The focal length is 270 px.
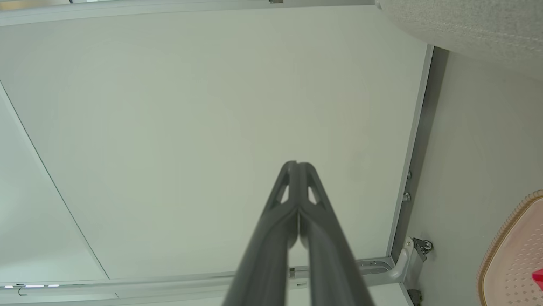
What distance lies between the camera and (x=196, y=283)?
42.85 inches

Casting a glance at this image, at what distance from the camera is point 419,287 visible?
953 millimetres

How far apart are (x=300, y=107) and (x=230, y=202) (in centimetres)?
41.4

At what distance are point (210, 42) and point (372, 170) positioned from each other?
2.072ft

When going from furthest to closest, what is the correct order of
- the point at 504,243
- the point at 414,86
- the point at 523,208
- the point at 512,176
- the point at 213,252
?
the point at 213,252, the point at 414,86, the point at 512,176, the point at 504,243, the point at 523,208

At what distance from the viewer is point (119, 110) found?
30.44 inches

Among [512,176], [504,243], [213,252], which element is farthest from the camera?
[213,252]

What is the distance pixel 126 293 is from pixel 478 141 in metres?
1.326

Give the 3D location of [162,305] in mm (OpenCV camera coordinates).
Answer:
(-415, 583, 1033)

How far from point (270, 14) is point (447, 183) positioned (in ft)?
2.262

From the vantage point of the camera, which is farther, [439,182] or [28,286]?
[28,286]

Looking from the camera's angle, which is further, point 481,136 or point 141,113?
point 141,113

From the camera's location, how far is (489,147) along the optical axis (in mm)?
581

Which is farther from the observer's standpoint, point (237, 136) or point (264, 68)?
point (237, 136)

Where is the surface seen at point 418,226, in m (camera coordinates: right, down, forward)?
(0.538, 0.271, 0.930)

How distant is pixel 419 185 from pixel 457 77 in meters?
0.400

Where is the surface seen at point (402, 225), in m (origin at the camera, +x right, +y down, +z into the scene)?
(0.522, 0.292, 1.024)

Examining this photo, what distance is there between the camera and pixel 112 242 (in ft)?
3.366

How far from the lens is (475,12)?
195 mm

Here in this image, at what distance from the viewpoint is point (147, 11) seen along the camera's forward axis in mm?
650

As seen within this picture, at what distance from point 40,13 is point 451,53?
42.05 inches

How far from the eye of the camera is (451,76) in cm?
69.4

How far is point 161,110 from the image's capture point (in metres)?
0.772
